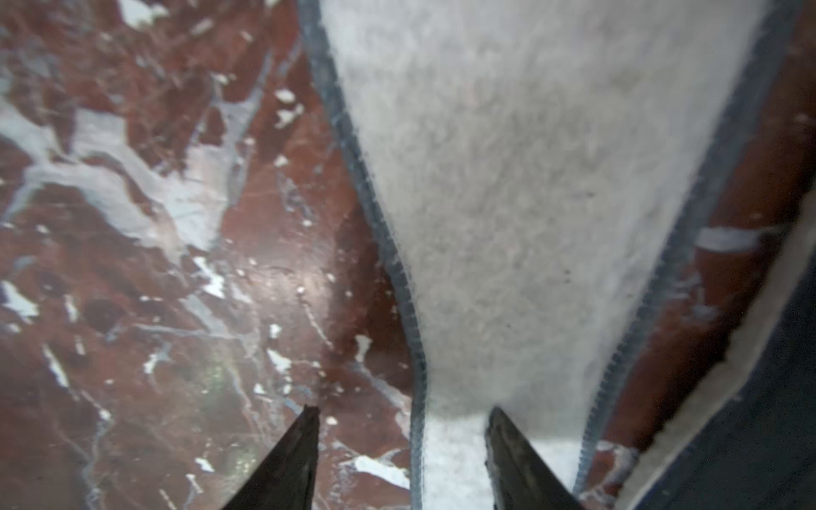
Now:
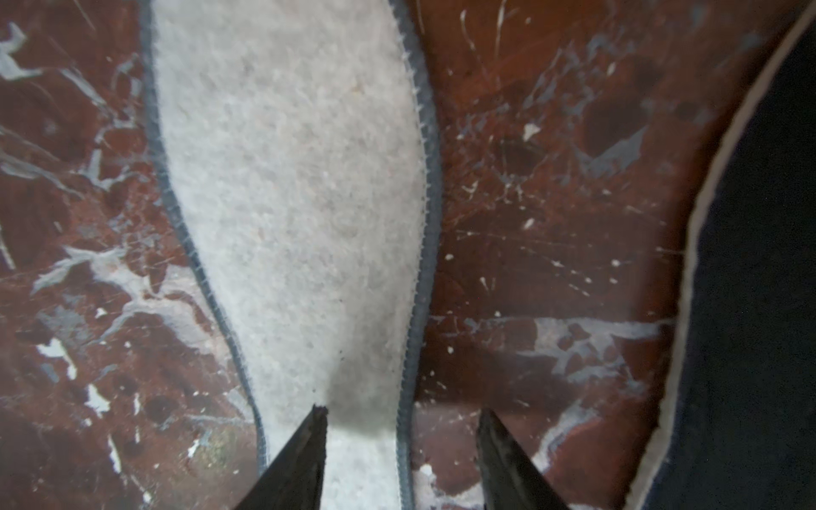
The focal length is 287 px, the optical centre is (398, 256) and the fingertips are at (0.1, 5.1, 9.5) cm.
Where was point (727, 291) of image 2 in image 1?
out of view
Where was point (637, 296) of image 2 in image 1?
[744, 190]
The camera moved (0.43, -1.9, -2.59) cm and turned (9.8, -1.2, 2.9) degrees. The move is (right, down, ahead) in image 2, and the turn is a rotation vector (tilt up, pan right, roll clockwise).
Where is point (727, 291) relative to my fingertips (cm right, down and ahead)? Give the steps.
In image 1: out of view, so can't triangulate
Depth by eye: about 8.3 cm
Right of the camera = (x - centre x) * depth / focal length = (727 - 398) * 8.3 / 287 = 9.5 cm
Down from the camera = (y - centre y) * depth / focal length = (291 - 256) * 8.3 / 287 = 1.0 cm
From the fingertips = (right, down, depth) - fingertips = (9.5, 1.0, 8.3) - (0.1, 5.1, 9.5) = (9.4, -4.1, -1.2) cm
Would closing now pinch that exact spot? no
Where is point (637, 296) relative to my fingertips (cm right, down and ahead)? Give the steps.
In image 1: (744, 190)
Lens distortion: small
Corrected for the turn = (744, 190) rotated by (-9.8, 1.2, -2.9) degrees = (746, 222)
Disparity in x = 746 - 637 = 109 px
Pixels from centre = 746 - 398 = 348 px
Depth = (focal length * move right - pixels from centre * move ahead) / disparity = (287 * 0.43 - 348 * (-2.59)) / 109 = (123.41 - (-901.32)) / 109 = 1024.73 / 109 = 9.4 cm
Right of the camera = (x - centre x) * depth / focal length = (637 - 398) * 9.4 / 287 = 7.8 cm
Down from the camera = (y - centre y) * depth / focal length = (296 - 256) * 9.4 / 287 = 1.3 cm
From the fingertips = (right, down, depth) - fingertips = (7.8, 1.3, 9.4) - (0.1, 5.1, 9.5) = (7.7, -3.8, -0.1) cm
Would closing now pinch that exact spot? no
